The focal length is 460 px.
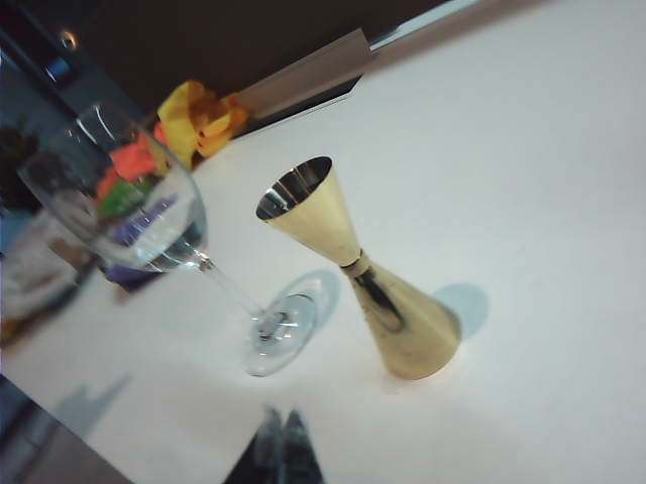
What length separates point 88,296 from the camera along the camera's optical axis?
77.5cm

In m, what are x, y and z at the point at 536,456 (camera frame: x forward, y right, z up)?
(0.188, 0.085, -0.088)

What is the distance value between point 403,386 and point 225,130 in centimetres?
81.0

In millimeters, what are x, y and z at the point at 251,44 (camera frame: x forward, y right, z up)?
(871, -145, 370)

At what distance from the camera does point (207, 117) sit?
98.8cm

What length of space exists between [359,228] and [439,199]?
0.075m

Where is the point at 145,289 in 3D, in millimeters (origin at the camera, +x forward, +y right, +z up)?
(624, -248, -67)

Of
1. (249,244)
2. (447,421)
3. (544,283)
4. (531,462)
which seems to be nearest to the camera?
(531,462)

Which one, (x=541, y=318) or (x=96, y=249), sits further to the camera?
(x=96, y=249)

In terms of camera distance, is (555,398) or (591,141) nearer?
(555,398)

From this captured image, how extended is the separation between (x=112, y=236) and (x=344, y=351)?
0.159 m

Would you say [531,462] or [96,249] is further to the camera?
[96,249]

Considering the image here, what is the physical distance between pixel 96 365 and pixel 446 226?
447 millimetres

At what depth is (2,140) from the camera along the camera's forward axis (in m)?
0.972

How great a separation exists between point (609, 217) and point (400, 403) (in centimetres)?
15.2

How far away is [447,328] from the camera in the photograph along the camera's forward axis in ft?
0.821

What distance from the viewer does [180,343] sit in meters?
0.455

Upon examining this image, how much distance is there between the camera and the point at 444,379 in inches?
9.46

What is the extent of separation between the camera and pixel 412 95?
54.4 cm

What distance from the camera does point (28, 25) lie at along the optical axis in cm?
316.0

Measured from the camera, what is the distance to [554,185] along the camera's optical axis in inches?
11.56

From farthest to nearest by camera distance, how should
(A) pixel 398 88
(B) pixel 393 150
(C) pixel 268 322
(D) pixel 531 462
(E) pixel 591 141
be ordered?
1. (A) pixel 398 88
2. (B) pixel 393 150
3. (C) pixel 268 322
4. (E) pixel 591 141
5. (D) pixel 531 462

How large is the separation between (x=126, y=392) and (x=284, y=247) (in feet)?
0.681
